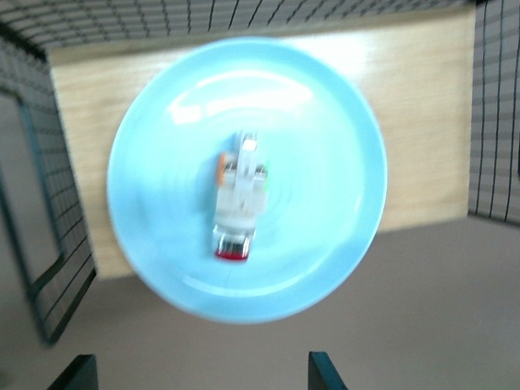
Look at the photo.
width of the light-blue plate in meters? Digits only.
0.183
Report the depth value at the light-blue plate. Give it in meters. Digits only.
0.255
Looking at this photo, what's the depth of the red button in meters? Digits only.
0.228
